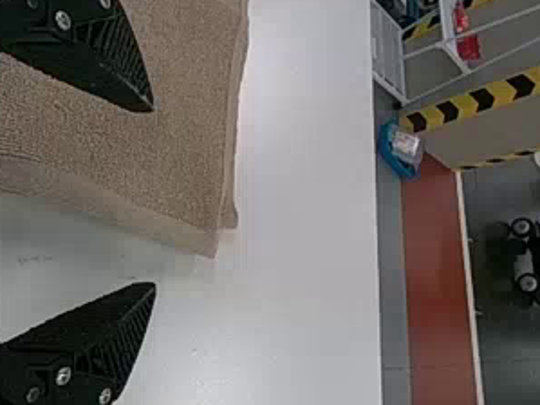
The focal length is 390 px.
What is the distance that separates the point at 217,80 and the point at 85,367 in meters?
0.233

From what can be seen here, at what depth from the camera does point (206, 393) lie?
26.0 cm

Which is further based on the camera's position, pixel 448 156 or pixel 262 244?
pixel 448 156

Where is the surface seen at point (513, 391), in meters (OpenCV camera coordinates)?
(1.870, 1.452, 2.858)

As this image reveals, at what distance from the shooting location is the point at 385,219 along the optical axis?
6.702 ft

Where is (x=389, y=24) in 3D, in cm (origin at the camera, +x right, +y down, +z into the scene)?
(72.5, -108.2, 230.2)

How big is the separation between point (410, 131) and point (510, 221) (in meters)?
2.150

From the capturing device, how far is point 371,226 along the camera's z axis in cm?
43.0

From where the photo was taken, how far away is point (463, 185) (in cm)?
297.8

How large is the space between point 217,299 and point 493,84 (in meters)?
2.128

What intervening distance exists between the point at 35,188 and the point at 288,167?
0.202m

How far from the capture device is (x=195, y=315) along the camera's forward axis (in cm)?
26.7

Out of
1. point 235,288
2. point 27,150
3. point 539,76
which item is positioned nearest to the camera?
point 27,150

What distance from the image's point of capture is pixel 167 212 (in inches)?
10.13

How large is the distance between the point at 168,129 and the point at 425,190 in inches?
95.95

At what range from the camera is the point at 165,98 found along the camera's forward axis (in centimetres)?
27.8

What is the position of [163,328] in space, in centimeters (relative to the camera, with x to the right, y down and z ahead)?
(-6.5, 7.8, 25.0)

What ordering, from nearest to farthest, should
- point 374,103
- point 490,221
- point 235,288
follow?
point 235,288, point 374,103, point 490,221

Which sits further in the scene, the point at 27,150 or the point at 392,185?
the point at 392,185

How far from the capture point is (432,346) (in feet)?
6.999

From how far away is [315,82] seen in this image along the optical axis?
41.3 cm

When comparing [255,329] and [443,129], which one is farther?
[443,129]

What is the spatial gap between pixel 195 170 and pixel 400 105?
230.1 centimetres
